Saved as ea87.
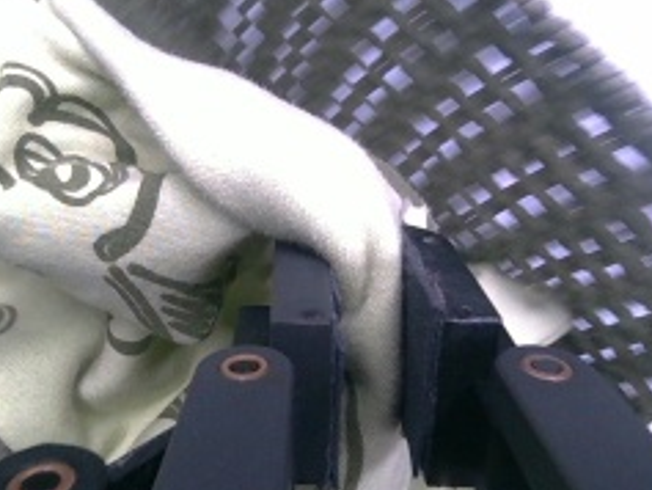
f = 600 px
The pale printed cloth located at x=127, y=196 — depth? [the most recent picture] about 3.8 inches
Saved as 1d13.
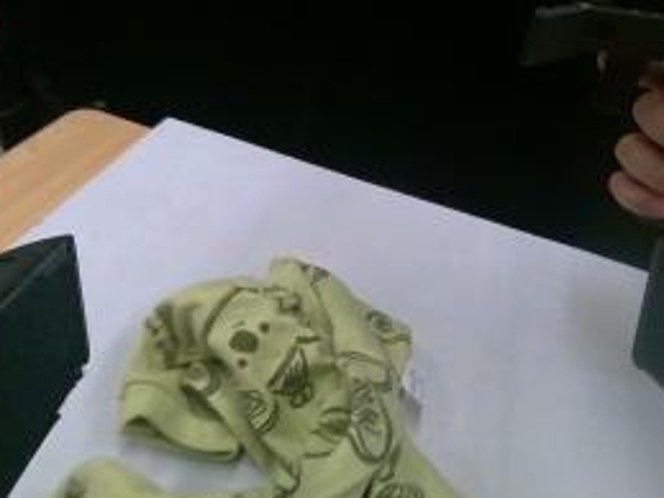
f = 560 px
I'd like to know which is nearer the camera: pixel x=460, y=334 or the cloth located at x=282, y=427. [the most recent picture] the cloth located at x=282, y=427
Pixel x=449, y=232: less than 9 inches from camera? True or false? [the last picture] false
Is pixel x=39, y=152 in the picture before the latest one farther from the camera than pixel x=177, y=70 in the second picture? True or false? false
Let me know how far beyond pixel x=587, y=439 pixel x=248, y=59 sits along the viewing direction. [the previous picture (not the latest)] about 6.3 inches
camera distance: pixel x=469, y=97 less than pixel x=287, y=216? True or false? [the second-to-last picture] false
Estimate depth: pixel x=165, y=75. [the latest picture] about 49.3 inches
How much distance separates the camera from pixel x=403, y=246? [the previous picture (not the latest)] about 3.8 inches
